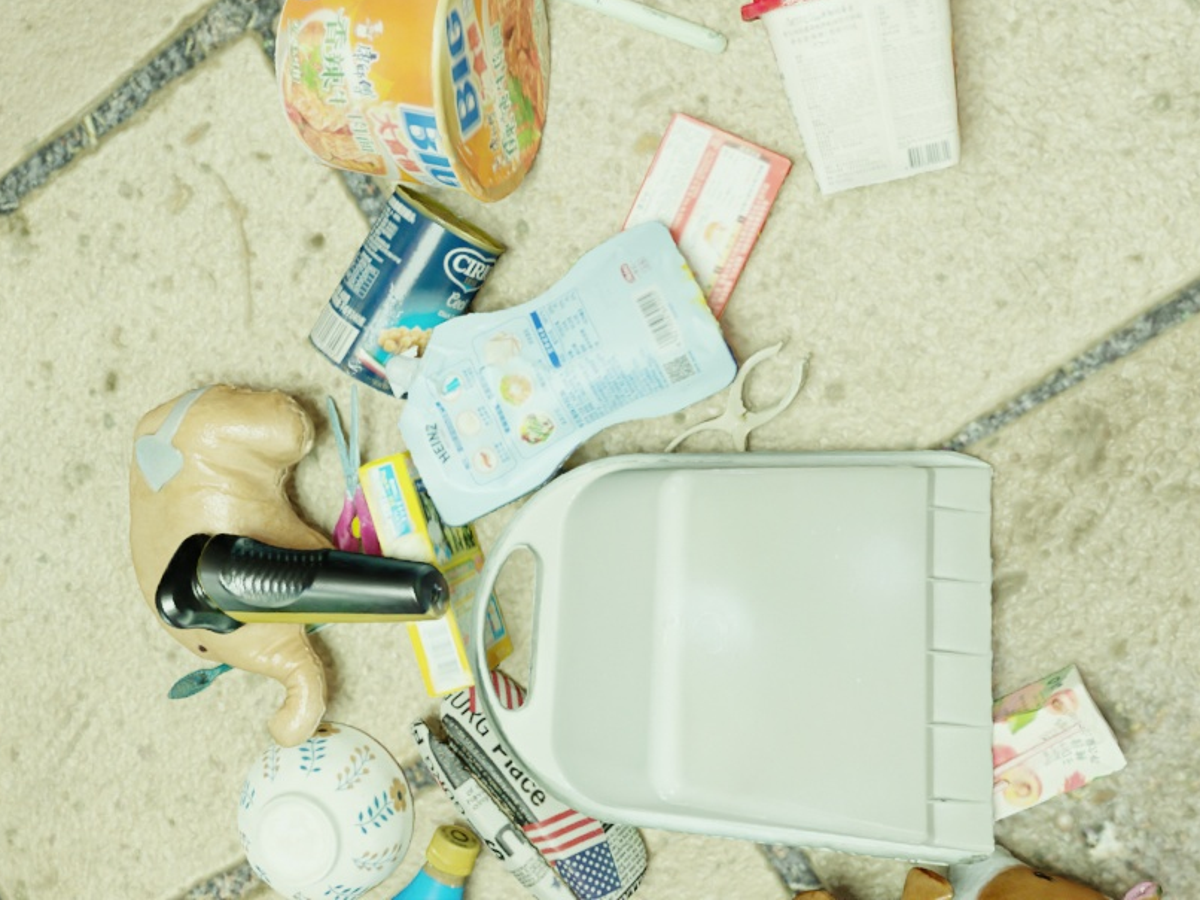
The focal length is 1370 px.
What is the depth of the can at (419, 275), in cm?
82.2
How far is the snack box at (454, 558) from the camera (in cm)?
81.6
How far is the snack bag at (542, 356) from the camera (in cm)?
77.7
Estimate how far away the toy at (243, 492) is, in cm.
85.2
